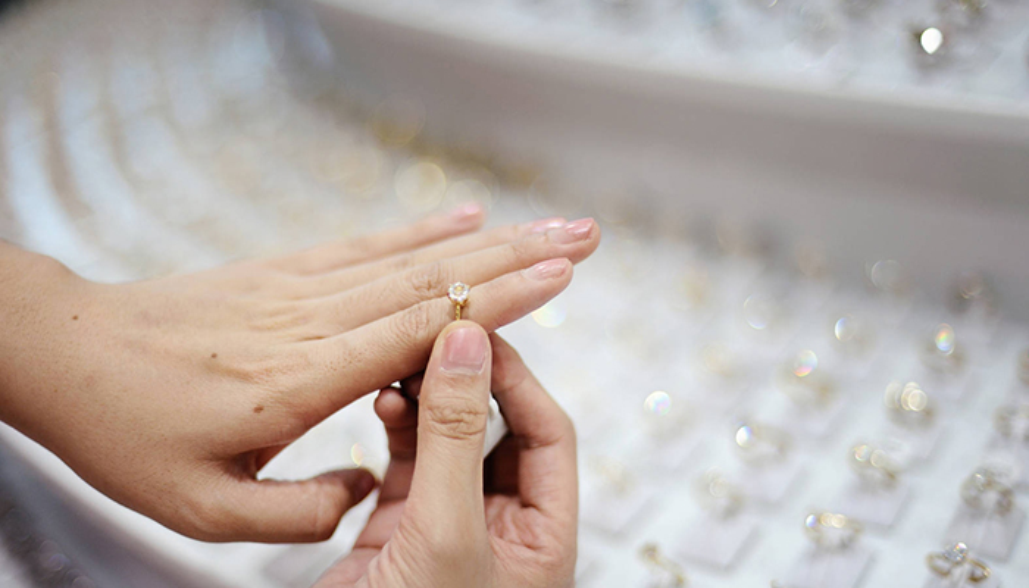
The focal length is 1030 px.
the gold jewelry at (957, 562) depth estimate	30.9 cm
